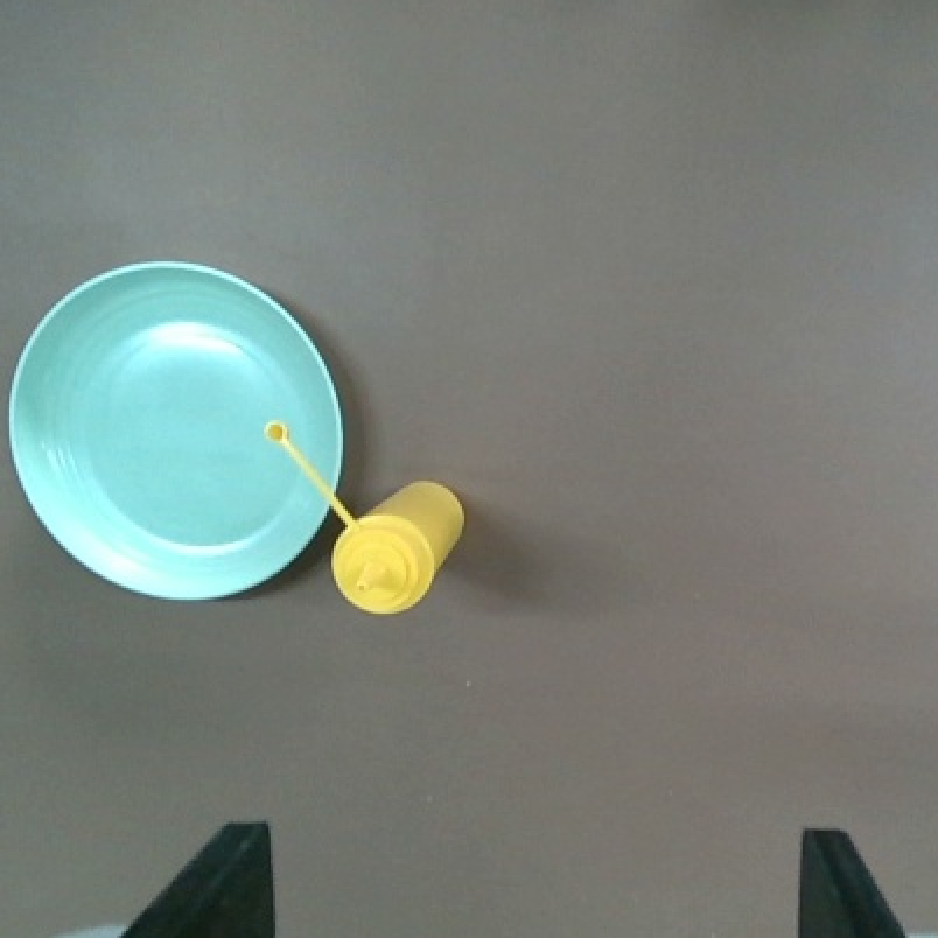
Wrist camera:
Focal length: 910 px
Ignore everything else; how wide is the mint-green plate located at (155, 376)? Report lengths in centimeters.
20 centimeters
Need depth of the mint-green plate located at (155, 376) from the camera. Report lengths in centimeters.
54 centimeters
